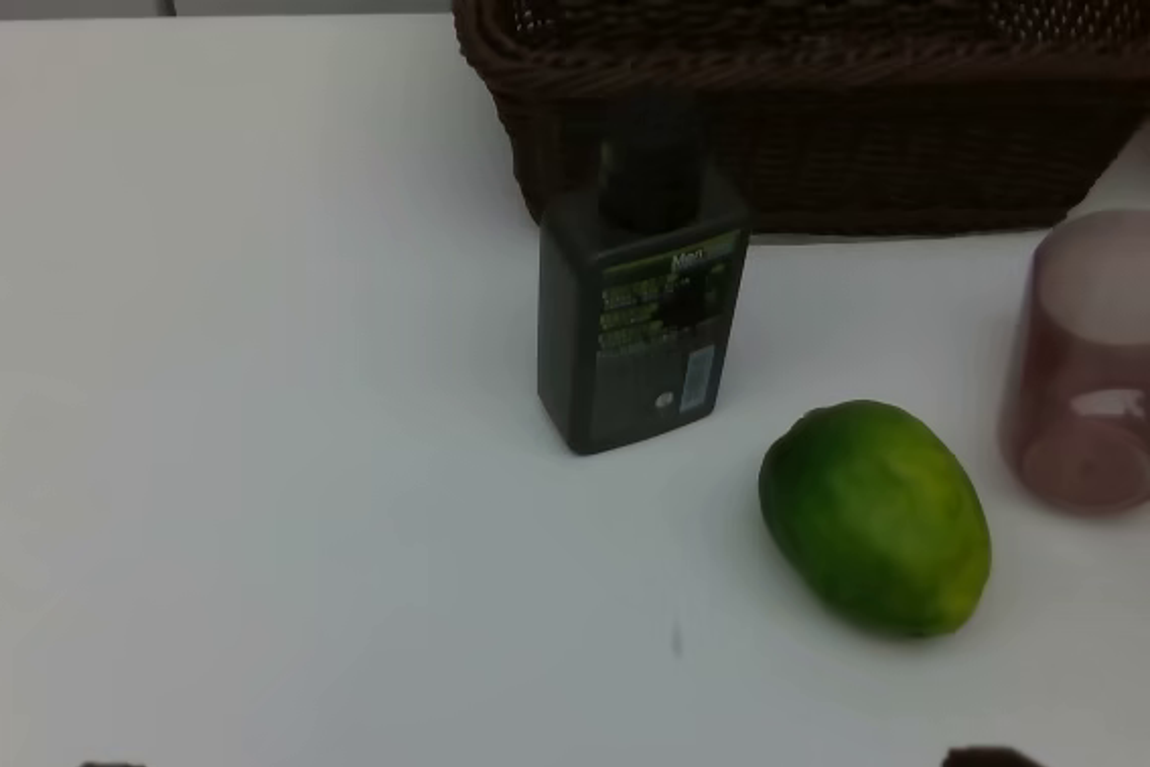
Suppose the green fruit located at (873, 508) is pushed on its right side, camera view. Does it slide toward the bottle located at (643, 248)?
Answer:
yes
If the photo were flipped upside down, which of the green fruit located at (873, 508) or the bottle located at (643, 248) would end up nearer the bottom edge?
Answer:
the bottle
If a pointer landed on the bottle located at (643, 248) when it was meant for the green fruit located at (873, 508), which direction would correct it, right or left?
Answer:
right
